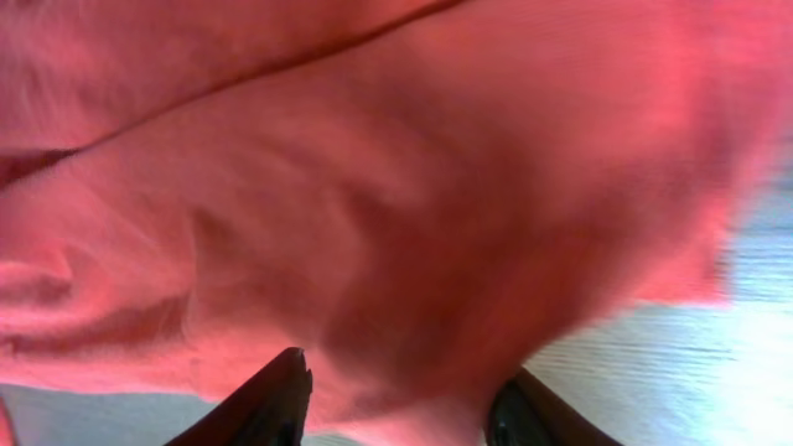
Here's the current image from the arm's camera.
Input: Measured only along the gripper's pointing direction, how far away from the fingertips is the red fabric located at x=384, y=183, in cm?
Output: About 3.8 centimeters
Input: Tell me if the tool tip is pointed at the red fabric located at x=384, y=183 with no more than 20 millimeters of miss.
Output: No
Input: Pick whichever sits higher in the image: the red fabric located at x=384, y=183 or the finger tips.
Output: The red fabric located at x=384, y=183
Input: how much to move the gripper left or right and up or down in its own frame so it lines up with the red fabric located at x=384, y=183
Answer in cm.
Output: Left by 0.2 centimeters; up by 3.3 centimeters
